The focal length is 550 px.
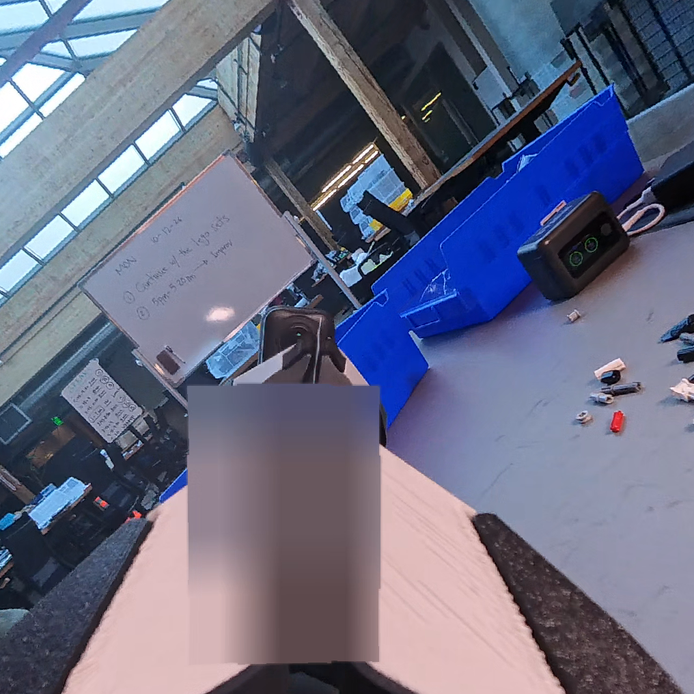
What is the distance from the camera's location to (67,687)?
0.058 meters

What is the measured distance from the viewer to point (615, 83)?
5.688 meters

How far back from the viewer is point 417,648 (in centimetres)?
6.6

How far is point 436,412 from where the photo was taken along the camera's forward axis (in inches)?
20.57

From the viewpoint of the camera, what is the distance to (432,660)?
65 millimetres

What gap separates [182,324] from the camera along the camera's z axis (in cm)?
255.3

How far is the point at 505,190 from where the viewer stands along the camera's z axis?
65.2 centimetres

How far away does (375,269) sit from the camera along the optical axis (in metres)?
2.726

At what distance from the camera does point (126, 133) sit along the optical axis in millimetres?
5419
